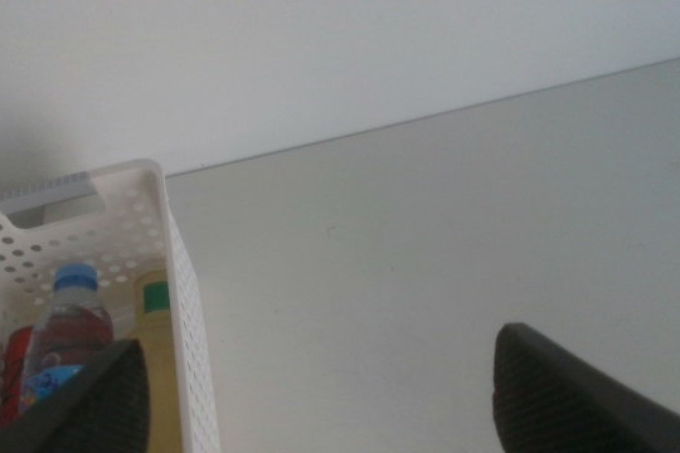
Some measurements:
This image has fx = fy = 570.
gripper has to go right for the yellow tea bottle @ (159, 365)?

nope

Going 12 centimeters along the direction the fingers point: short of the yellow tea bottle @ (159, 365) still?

yep

